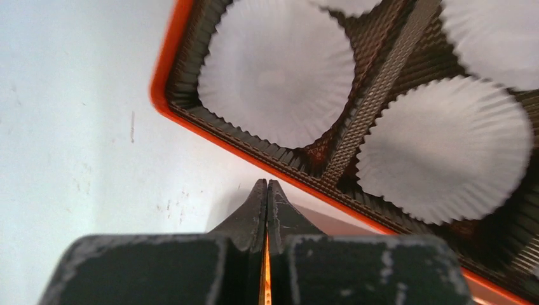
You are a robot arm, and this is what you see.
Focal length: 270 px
The paper cup @ <446, 149>: how wide? Give it in meters. Format: JSON
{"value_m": 0.082}

